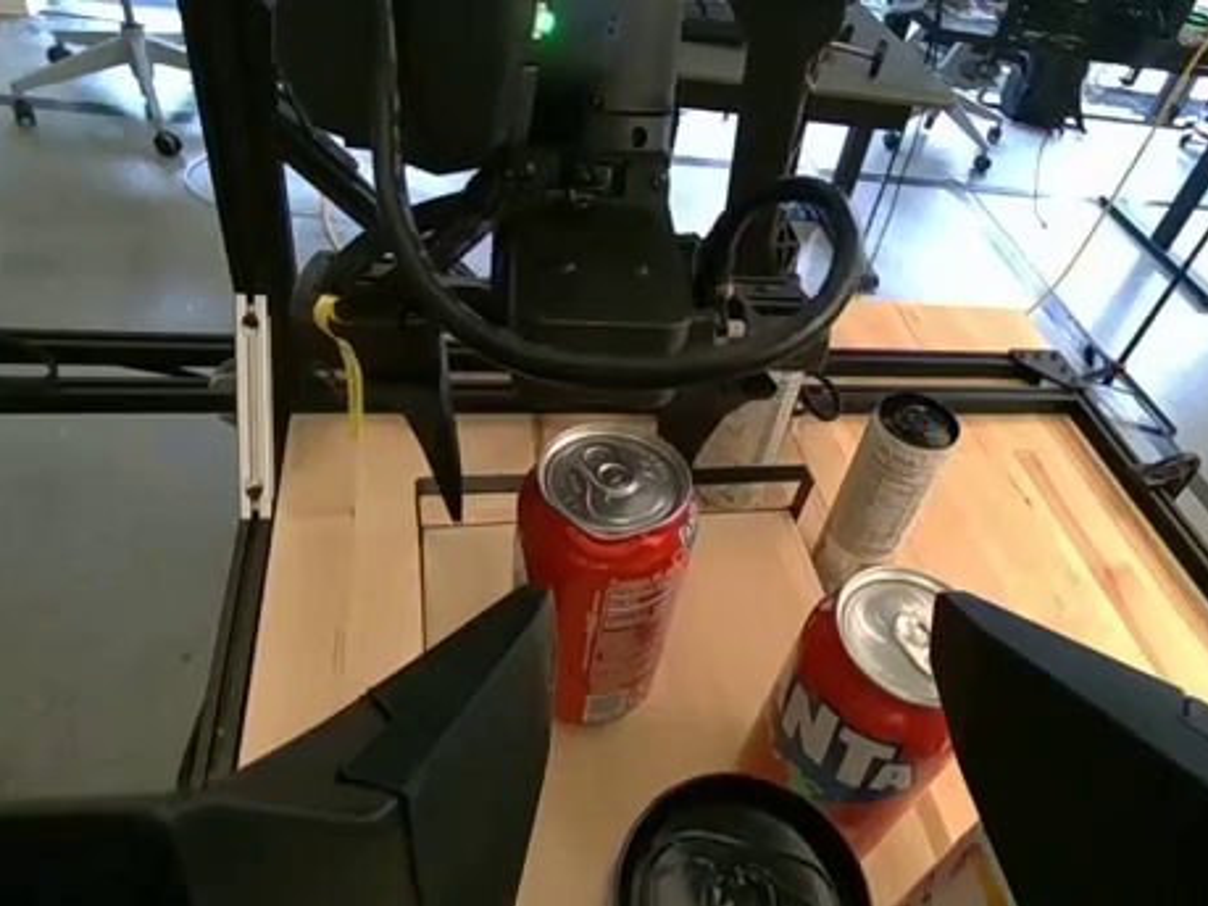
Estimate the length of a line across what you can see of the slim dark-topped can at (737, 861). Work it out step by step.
Physical size ≈ 5.1 cm
Endpoints: (619, 861), (856, 861)
Size in the image = 856 − 619 = 237 px
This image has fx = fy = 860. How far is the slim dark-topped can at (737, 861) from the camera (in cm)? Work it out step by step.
Depth = focal length × physical size ÷ size in the image = 860 × 5.1 ÷ 237 = 18.5 cm
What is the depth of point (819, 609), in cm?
29.0
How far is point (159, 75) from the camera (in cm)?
266.5
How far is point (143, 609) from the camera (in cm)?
145.4
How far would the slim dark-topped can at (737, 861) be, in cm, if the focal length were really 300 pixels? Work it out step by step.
Depth = focal length × physical size ÷ size in the image = 300 × 5.1 ÷ 237 = 6.5 cm
